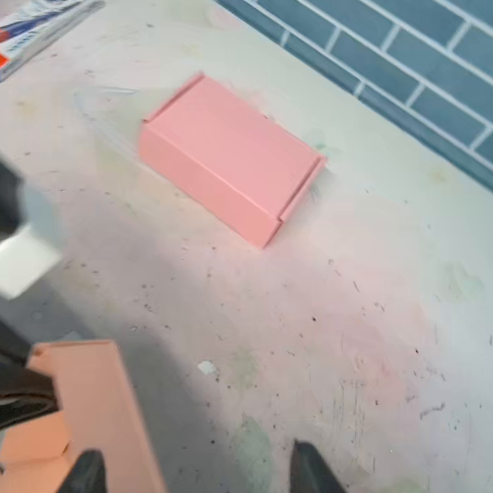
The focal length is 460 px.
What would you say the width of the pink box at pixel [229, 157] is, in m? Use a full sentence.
The pink box at pixel [229, 157] has a width of 0.150 m.
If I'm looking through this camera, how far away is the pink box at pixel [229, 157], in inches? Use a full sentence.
In this image, the depth of the pink box at pixel [229, 157] is roughly 16.4 in.
